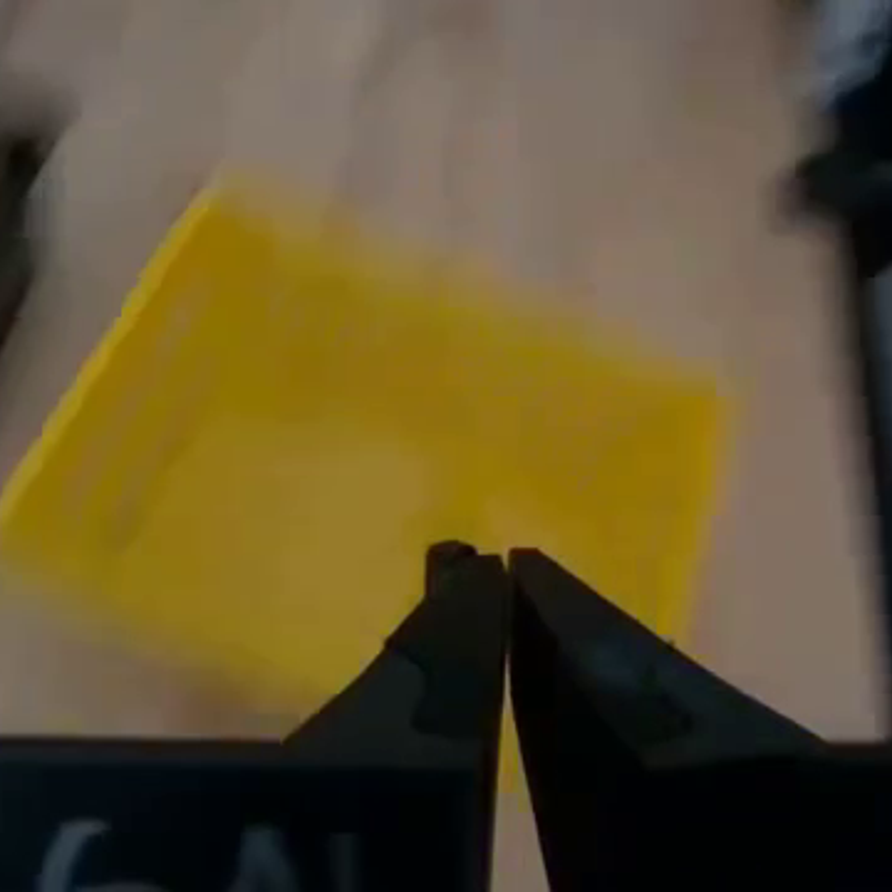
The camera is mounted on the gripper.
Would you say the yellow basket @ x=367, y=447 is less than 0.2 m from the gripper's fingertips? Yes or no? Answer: Yes.
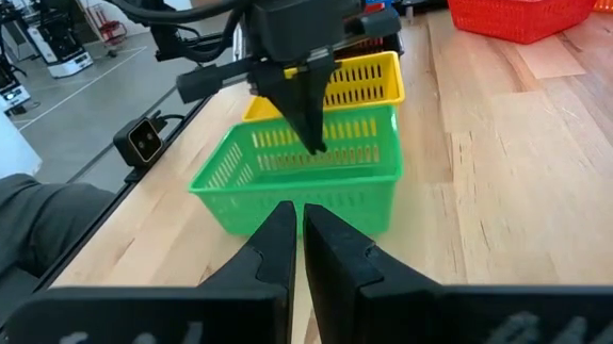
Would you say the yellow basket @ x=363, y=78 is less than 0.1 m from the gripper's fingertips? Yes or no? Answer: No.
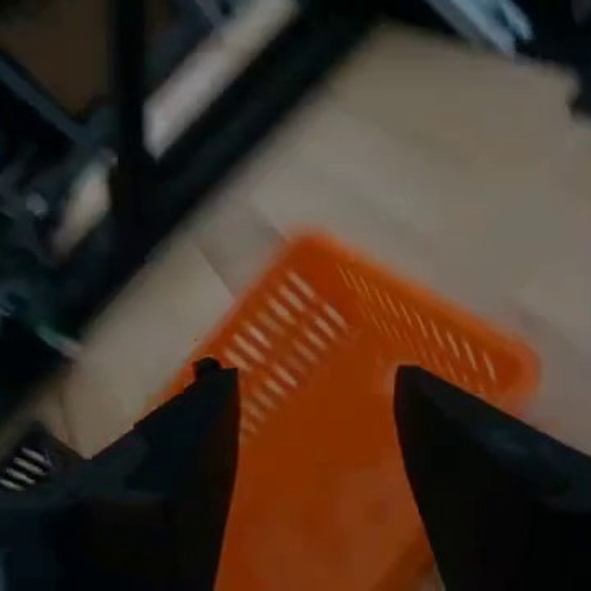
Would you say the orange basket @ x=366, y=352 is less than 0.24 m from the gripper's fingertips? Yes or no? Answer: Yes.
